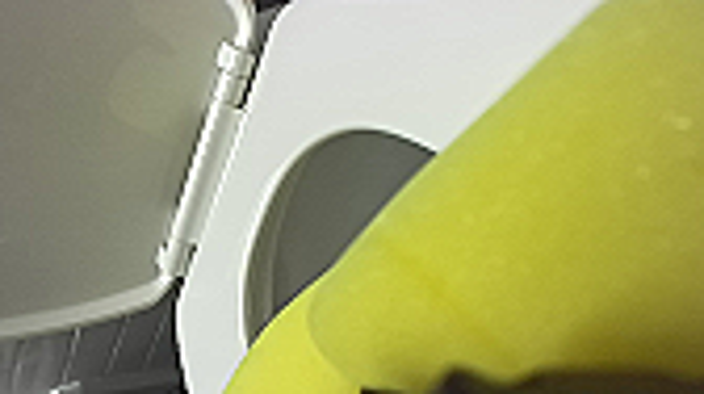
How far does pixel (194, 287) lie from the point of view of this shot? Approx. 32.9cm
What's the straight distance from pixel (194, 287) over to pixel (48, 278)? Approx. 11.8cm
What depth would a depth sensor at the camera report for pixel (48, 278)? Approx. 30.6cm
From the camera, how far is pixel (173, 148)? Approx. 30.7cm
